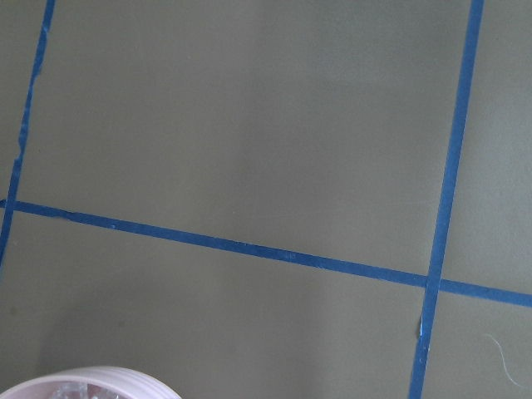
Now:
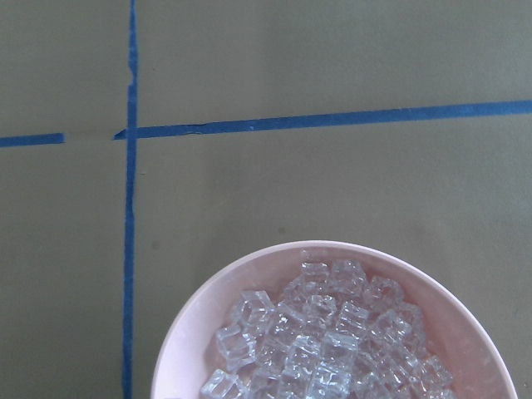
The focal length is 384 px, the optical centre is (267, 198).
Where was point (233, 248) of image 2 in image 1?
[77, 330]
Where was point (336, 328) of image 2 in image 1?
out of view
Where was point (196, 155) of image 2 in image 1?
[62, 239]
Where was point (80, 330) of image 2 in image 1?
out of view
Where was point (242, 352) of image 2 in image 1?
out of view
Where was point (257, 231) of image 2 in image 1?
[100, 320]
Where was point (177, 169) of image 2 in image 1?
[43, 247]
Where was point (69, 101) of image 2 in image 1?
out of view
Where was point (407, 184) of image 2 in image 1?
[231, 309]
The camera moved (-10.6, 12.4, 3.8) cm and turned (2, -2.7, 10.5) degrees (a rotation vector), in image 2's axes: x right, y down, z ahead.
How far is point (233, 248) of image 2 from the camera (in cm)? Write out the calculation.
Same point in image 1: (77, 330)
Lens distortion: small
Corrected for the turn = (77, 330) rotated by (-2, 2.7, -10.5) degrees = (124, 373)
Parallax in y = 373 − 248 = 125 px
Pixels from centre = 373 − 198 = 175 px
Depth = (focal length × move down − pixels from centre × move ahead) / parallax = (384 × 12.4 − 175 × 3.8) / 125 = (4761.6 − 665) / 125 = 4096.6 / 125 = 32.8 cm
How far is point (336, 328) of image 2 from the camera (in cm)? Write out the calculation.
Same point in image 1: out of view, so can't triangulate
Estimated depth ≈ 26.3 cm
